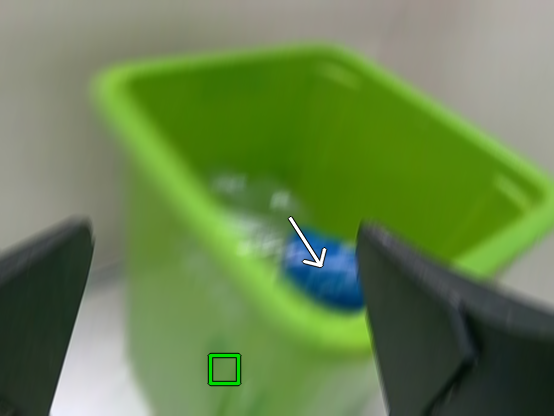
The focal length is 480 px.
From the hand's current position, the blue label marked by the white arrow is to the right.
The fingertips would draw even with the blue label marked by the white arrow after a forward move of 9 centimeters.
